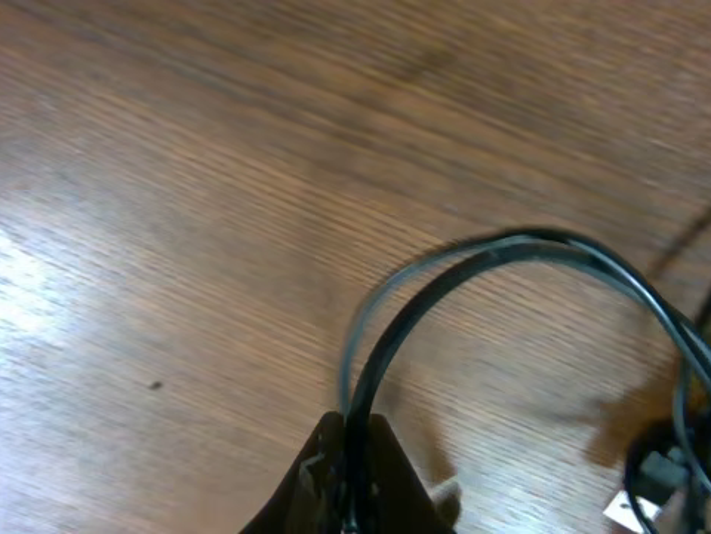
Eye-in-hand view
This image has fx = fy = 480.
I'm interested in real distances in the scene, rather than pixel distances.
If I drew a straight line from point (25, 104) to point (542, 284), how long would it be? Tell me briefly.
The 3D distance between point (25, 104) and point (542, 284) comes to 17.7 cm.

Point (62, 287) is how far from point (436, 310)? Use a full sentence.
Point (62, 287) lies at a distance from point (436, 310) of about 13.3 cm.

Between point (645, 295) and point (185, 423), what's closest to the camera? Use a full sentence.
Looking at point (645, 295) and point (185, 423), what sits nearer the lens is point (645, 295).

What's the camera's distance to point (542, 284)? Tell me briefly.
Along the camera's viewing axis, point (542, 284) is 15.5 cm out.

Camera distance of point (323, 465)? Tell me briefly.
Point (323, 465) lies at roughly 7.1 cm from the camera.

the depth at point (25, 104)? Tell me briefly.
Along the camera's viewing axis, point (25, 104) is 15.6 cm out.

